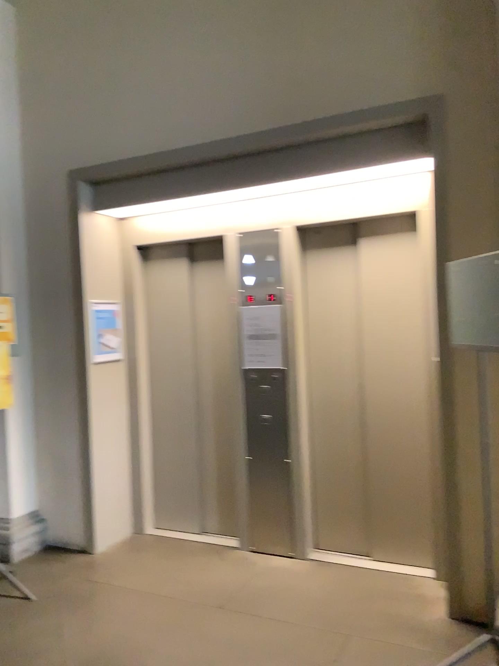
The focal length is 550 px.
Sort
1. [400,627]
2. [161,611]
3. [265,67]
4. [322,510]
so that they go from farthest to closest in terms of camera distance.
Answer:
[322,510] > [265,67] > [161,611] > [400,627]

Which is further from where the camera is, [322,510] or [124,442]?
[124,442]

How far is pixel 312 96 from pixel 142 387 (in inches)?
95.2

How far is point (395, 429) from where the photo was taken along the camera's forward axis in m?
3.51

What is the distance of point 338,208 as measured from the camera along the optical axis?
351 cm

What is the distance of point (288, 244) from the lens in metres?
3.68

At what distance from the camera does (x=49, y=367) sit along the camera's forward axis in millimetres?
4035

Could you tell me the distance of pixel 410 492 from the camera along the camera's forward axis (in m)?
3.46

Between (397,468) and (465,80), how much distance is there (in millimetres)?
2256

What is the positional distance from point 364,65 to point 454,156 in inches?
28.5

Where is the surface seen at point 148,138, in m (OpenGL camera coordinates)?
(-0.66, 1.24, -3.65)

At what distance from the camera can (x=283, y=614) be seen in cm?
294

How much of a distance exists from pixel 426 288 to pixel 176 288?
6.00 feet

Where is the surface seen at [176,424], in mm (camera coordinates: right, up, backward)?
(-545, -746, -4207)

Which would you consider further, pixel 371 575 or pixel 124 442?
pixel 124 442

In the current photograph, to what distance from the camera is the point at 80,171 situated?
3.88 meters

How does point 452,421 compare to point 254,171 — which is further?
point 254,171

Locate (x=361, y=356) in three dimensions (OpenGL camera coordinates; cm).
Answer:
(74, -20, -362)

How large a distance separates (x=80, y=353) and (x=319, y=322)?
1.71 m

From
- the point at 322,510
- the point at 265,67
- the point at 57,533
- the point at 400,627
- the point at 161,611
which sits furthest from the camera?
the point at 57,533

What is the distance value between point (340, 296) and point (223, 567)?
1908 millimetres

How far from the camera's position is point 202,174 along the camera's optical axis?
356 centimetres

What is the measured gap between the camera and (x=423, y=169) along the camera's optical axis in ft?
10.6
